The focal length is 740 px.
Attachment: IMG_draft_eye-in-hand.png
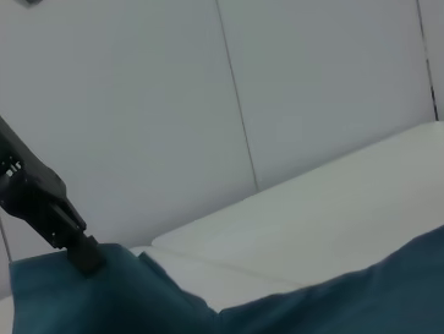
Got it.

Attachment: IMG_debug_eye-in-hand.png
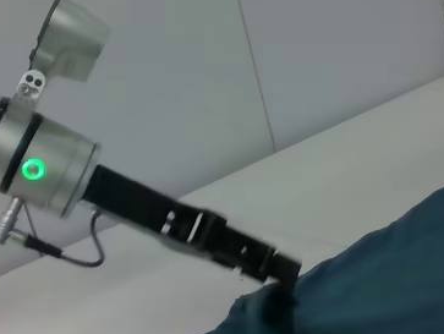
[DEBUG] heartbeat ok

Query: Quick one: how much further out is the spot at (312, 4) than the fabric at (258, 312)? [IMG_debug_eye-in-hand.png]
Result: 0.546 m
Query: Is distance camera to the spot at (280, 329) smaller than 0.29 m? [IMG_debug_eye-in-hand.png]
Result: no
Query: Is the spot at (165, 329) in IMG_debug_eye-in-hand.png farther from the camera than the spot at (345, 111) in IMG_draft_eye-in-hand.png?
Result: no
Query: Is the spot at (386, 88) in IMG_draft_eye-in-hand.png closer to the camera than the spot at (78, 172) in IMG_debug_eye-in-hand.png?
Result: no
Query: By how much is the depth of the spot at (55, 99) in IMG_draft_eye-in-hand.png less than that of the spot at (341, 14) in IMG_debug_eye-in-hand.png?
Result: 0.227 m
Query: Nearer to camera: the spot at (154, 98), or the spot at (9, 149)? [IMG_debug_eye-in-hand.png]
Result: the spot at (9, 149)
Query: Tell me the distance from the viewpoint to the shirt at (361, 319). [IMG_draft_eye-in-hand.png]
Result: 0.631 m
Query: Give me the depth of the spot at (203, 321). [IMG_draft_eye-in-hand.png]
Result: 0.616 m
